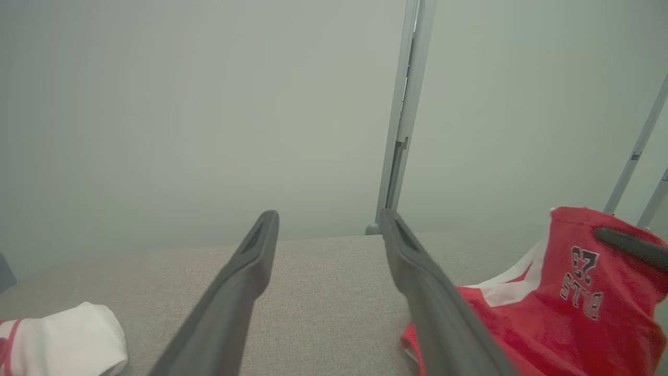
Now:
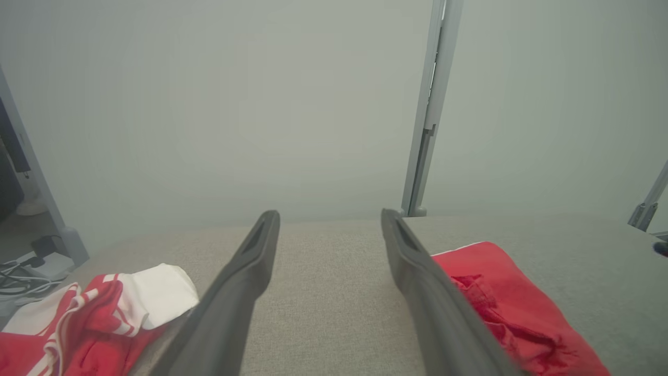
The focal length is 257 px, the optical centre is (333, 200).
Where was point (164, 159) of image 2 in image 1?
[108, 171]
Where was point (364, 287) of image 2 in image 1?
[337, 323]
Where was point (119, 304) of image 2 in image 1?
[12, 366]
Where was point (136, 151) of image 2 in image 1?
[75, 162]
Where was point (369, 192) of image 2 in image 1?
[341, 207]
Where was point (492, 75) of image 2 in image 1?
[462, 90]
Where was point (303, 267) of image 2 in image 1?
[265, 300]
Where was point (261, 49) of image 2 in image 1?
[223, 52]
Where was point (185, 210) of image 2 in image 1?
[134, 229]
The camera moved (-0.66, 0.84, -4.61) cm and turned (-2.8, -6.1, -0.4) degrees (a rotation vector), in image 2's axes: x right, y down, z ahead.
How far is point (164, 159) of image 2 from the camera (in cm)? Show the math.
Same point in image 1: (108, 171)
Lens distortion: too large to triangulate
Depth ≈ 64.0 cm
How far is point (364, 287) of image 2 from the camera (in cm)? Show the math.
Same point in image 1: (337, 323)
Lens distortion: small
With the camera's turn undone = (337, 323) rotated by (2.8, 6.1, 0.4) degrees = (363, 309)
Shift in y = 309 - 287 = 22 px
Pixels from centre = 309 - 200 = 109 px
Depth = (focal length · move down - pixels from centre · move ahead) / shift = (257 · 0.84 - 109 · (-4.61)) / 22 = (215.88 - (-502.49)) / 22 = 718.37 / 22 = 32.7 cm
